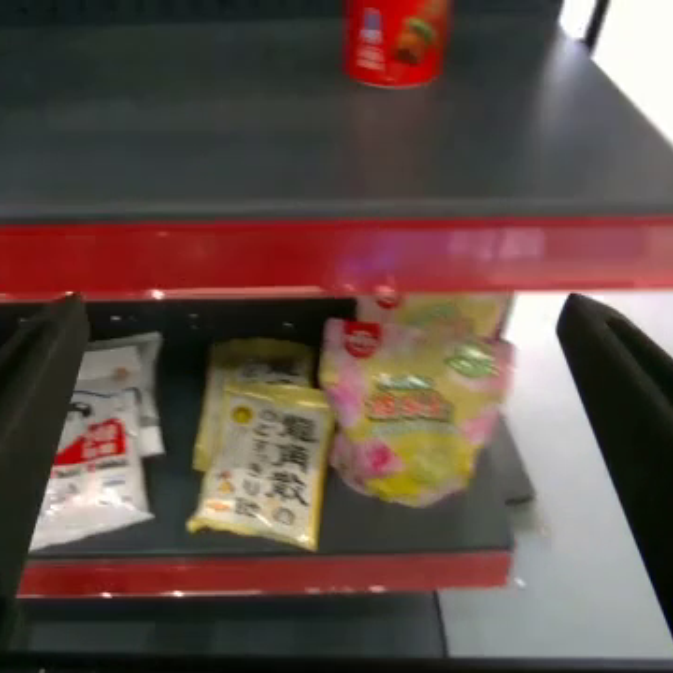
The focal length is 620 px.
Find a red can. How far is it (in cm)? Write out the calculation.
Position in the image: (399, 38)
Opposite edges: (344, 43), (445, 43)
Apparent size = 445 − 344 = 101 px
Real size ≈ 6.7 cm
Distance from the camera = focal length × real size / apparent size = 620 × 6.7 / 101 = 41.1 cm
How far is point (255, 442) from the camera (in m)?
0.70
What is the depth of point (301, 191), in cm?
32.6
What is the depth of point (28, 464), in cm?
9.6
